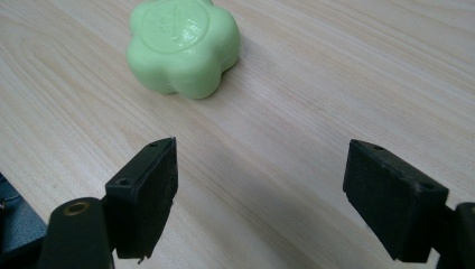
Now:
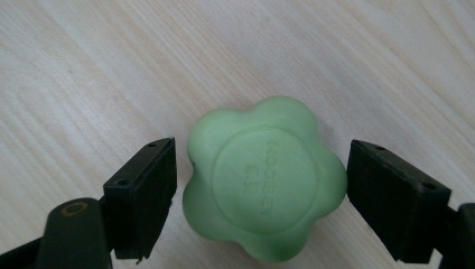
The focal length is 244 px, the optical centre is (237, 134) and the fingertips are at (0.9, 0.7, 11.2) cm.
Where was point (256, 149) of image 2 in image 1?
[166, 9]
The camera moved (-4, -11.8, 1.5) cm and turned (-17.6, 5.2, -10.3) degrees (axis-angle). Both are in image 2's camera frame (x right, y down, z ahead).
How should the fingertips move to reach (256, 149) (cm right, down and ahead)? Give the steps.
Same point in image 1: (166, 9)
Lens distortion: small
Without the rotation = (166, 9) rotated by (17.6, -5.2, 10.3) degrees = (158, -132)
Parallax in y = -132 - 149 = -281 px
Pixels from centre = -132 - 134 = -266 px
Depth = (focal length * move down - pixels from centre * move ahead) / parallax = (244 * (-11.8) - (-266) * 1.5) / (-281) = (-2879.2 - (-399)) / (-281) = -2480.2 / (-281) = 8.8 cm
Right of the camera = (x - centre x) * depth / focal length = (256 - 237) * 8.8 / 244 = 0.7 cm
Down from the camera = (y - centre y) * depth / focal length = (149 - 134) * 8.8 / 244 = 0.5 cm
Offset = (right, down, depth) - fingertips = (0.7, 0.5, 8.8) - (0.9, 0.7, 11.2) = (-0.2, -0.2, -2.4) cm
Would closing now pinch that exact spot? yes
